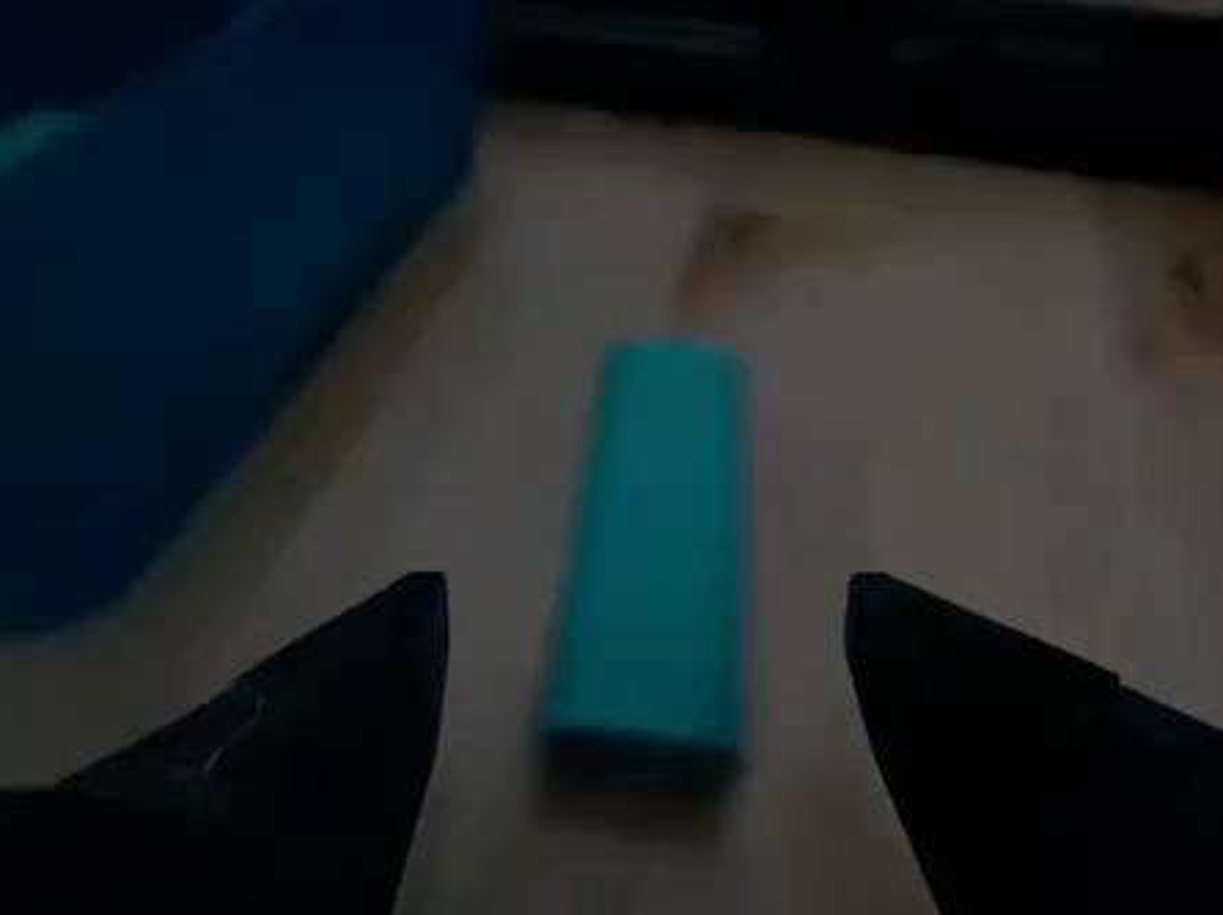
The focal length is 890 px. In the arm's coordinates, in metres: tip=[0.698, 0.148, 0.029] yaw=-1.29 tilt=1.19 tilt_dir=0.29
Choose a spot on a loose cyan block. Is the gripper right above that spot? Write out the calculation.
Loose cyan block: at (649, 559)
Where the gripper would land: (651, 649)
Gap right in the image ≈ 0.001 m
Gap up in the image ≈ 0.015 m
Image right, in the arm's axes = (cos(yaw), sin(yaw)) = (cos(-1.29), sin(-1.29)) = (0.277, -0.961)
Image up, in the arm's axes = (-sin(yaw), cos(yaw)) = (0.961, 0.277)
Move = gap right × image right + gap up × image up = 0.001 × (0.277, -0.961) + 0.015 × (0.961, 0.277) = (0.015, 0.003) m
Target = tip + move = (0.698, 0.148) + (0.015, 0.003) = (0.713, 0.151) m
Distance to move = √(0.015² + 0.003²) = 0.015 m
Lined up (within 0.02 m)? 0.015 < 0.02, so yes
